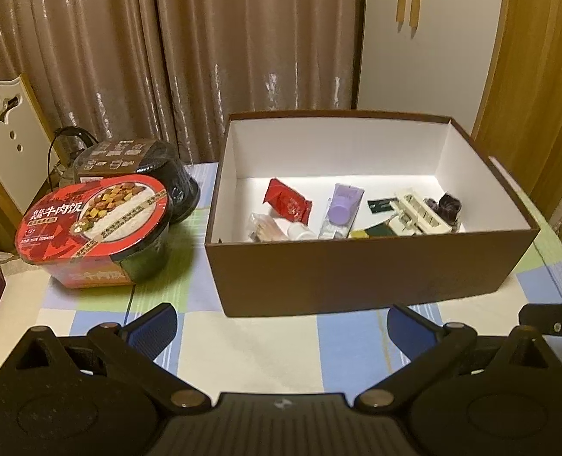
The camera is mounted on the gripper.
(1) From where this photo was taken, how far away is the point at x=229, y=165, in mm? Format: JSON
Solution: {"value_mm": 412}
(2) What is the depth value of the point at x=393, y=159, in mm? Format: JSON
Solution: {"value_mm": 484}
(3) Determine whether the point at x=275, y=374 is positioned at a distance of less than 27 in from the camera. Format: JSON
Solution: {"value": true}
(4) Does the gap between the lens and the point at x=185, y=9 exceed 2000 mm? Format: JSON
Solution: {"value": false}
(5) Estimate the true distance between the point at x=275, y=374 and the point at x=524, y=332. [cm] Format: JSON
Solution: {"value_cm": 25.6}
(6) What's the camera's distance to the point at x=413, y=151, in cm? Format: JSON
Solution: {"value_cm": 47.2}
